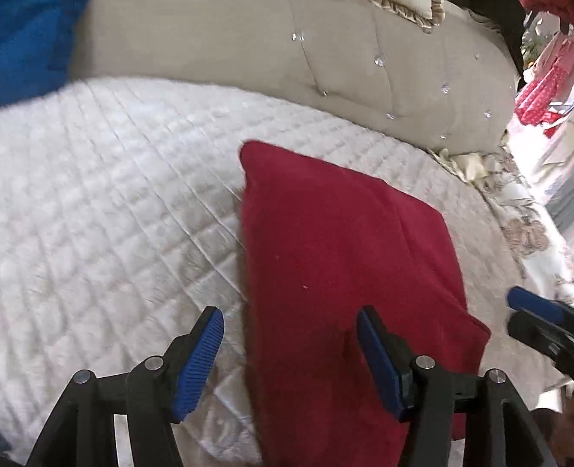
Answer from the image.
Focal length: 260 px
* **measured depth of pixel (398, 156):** 44.5 cm
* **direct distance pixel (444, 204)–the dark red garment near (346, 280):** 36.6 cm
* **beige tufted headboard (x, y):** (376, 74)
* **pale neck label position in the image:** not in this picture
